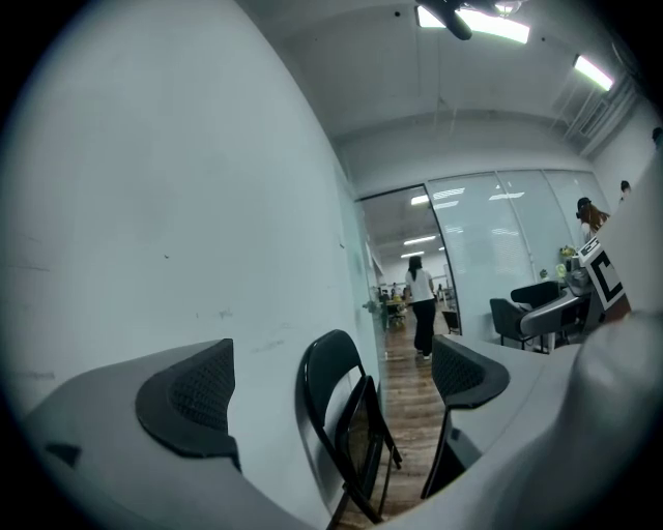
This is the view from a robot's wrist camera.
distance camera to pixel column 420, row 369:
166.5 cm.
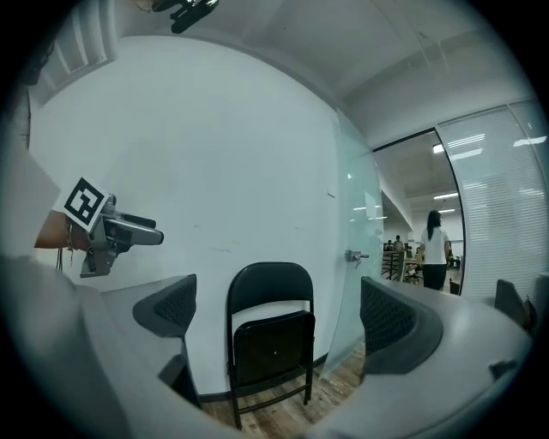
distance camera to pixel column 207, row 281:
44.3 cm.
